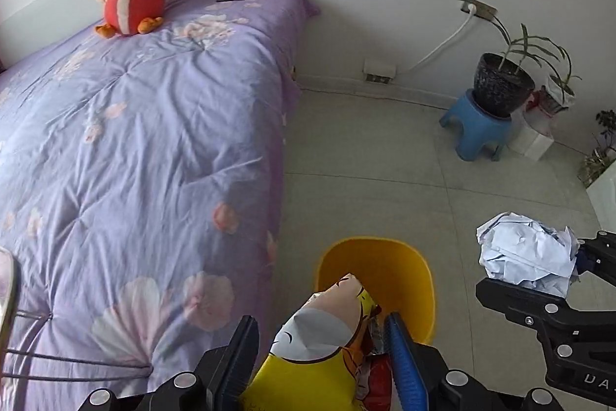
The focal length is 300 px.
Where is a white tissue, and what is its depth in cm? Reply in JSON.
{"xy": [534, 256], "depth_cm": 11.9}
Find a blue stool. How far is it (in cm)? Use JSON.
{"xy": [482, 127], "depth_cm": 103.3}
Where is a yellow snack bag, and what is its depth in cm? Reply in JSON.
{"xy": [299, 404], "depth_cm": 8.0}
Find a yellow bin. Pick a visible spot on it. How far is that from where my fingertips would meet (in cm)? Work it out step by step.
Where the fingertips would meet: pixel (320, 324), depth ~ 13.1 cm
Yellow bin: pixel (395, 274), depth ~ 60.8 cm
Ahead = object depth - fingertip depth = 60.8 - 13.1 = 47.7 cm
Right of the fingertips ~ 15.3 cm
Down from the fingertips ~ 2.5 cm
Distance = sqrt(ahead**2 + right**2 + down**2) = sqrt(47.7**2 + 15.3**2 + 2.5**2) = 50.2 cm
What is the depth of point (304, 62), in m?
1.15
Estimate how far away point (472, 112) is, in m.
1.03
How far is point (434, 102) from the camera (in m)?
1.31
